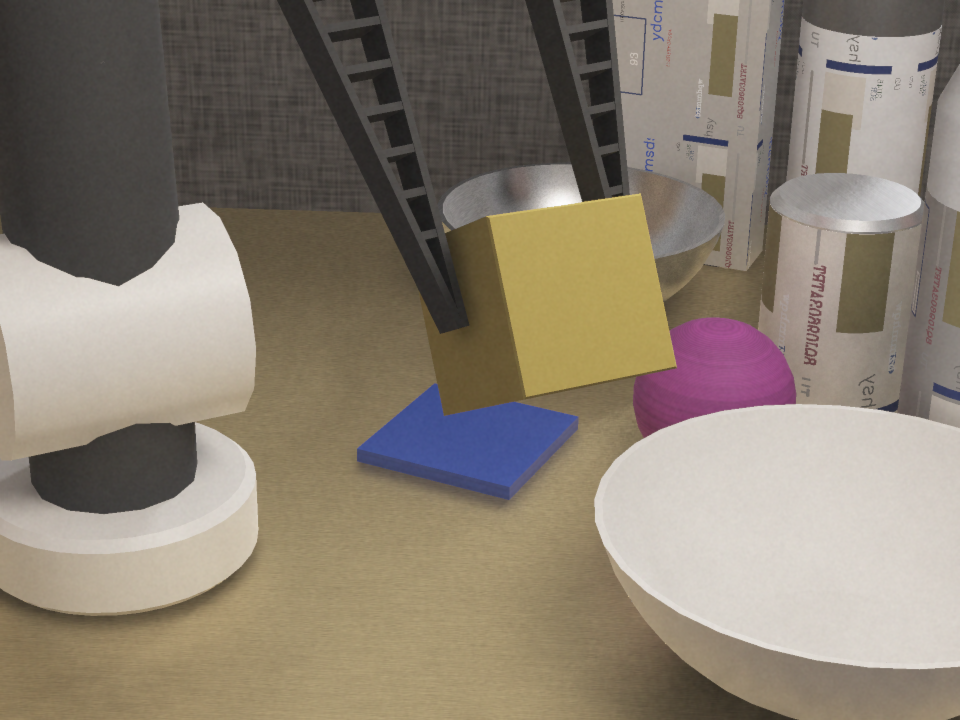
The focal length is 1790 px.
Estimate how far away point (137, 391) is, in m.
0.687
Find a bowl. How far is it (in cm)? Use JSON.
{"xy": [798, 556], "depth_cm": 74.1}
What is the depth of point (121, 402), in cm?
68.7
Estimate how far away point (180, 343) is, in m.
0.688
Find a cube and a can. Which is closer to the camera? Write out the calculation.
Cube: pixel (551, 304), depth ≈ 35.9 cm
Can: pixel (841, 285), depth ≈ 82.6 cm
Depths: 35.9 < 82.6
Answer: cube
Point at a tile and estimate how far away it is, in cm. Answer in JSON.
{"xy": [469, 444], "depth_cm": 83.3}
